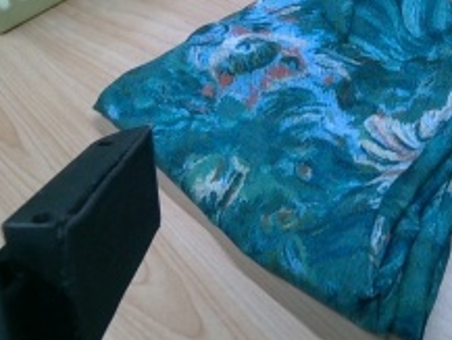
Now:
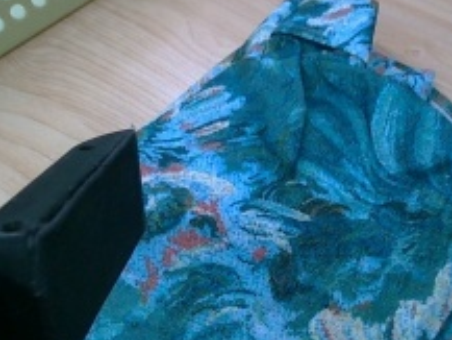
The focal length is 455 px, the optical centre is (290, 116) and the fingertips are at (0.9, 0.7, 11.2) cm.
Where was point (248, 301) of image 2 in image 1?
[322, 110]
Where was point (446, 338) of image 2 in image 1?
out of view
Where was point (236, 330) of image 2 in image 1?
[314, 126]
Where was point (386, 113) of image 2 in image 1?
out of view
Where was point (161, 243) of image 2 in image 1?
[260, 73]
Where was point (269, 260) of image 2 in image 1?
[335, 85]
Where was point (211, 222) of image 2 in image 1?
[295, 59]
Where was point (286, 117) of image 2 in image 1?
[339, 8]
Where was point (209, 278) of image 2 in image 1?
[293, 97]
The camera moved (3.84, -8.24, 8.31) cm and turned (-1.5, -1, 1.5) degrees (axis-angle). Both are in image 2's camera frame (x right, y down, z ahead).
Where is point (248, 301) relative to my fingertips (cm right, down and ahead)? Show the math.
Same point in image 1: (322, 110)
Lens distortion: small
With the camera's turn undone = (322, 110) rotated by (1.5, 1, -1.5) degrees = (330, 97)
Shift in y = 97 - 301 = -204 px
Pixels from centre = 97 - 116 = -19 px
Depth = (focal length × move down - pixels from centre × move ahead) / shift = (455 × (-8.24) - (-19) × 8.31) / (-204) = (-3749.2 - (-157.89)) / (-204) = -3591.31 / (-204) = 17.6 cm
Right of the camera = (x - centre x) × depth / focal length = (248 - 290) × 17.6 / 455 = -1.6 cm
Down from the camera = (y - centre y) × depth / focal length = (301 - 116) × 17.6 / 455 = 7.2 cm
From the fingertips = (right, down, depth) - fingertips = (-1.6, 7.2, 17.6) - (0.9, 0.7, 11.2) = (-2.5, 6.5, 6.4) cm
Between the fingers? no
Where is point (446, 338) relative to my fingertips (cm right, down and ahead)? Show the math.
Same point in image 1: out of view, so can't triangulate
Depth ≈ 14.8 cm
Right of the camera = (x - centre x) × depth / focal length = (446 - 290) × 14.8 / 455 = 5.1 cm
Down from the camera = (y - centre y) × depth / focal length = (338 - 116) × 14.8 / 455 = 7.2 cm
From the fingertips = (right, down, depth) - fingertips = (5.1, 7.2, 14.8) - (0.9, 0.7, 11.2) = (4.2, 6.5, 3.6) cm
Between the fingers? no
